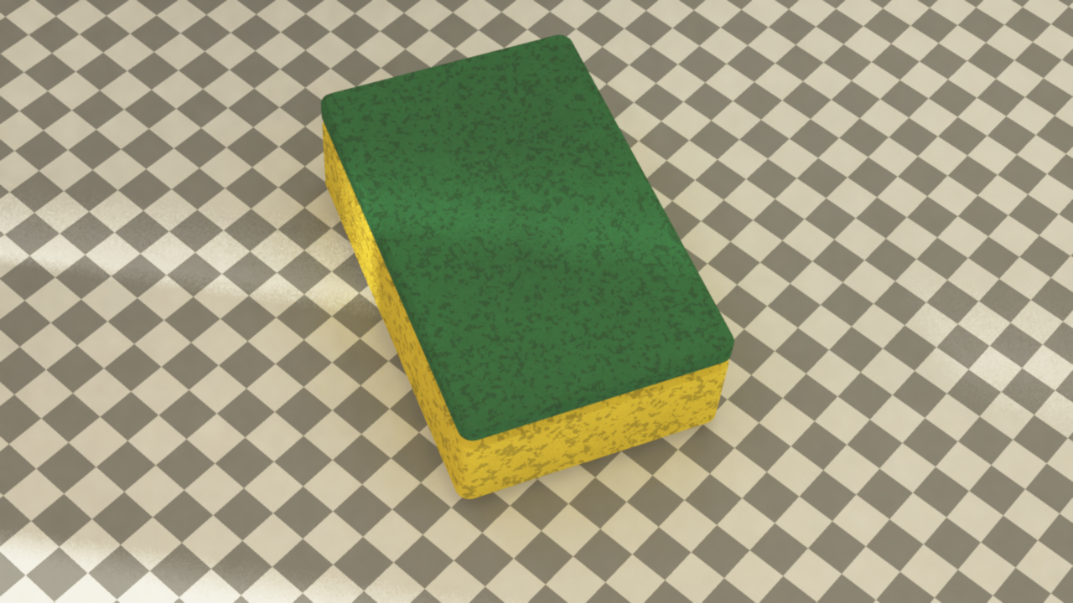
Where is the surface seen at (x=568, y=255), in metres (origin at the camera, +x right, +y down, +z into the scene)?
(0.006, -0.009, 0.363)

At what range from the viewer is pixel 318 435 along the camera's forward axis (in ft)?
1.214

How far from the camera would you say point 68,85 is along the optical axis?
16.47 inches

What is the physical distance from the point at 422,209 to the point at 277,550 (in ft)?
0.237

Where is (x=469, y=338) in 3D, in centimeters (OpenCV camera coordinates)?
(-1.3, 0.7, 35.0)

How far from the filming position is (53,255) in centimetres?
39.1

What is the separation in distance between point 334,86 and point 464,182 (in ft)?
0.214

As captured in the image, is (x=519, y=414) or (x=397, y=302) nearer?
(x=519, y=414)

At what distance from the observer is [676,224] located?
0.405 m

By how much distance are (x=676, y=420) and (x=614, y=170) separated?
52mm

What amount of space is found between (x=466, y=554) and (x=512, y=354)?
0.133 feet

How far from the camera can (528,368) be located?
1.138 feet

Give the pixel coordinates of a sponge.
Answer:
(521,264)

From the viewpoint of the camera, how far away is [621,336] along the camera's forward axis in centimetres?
35.2

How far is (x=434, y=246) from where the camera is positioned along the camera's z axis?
362mm

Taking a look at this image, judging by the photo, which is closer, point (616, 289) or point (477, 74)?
point (616, 289)

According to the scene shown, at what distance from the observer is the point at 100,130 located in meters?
0.411
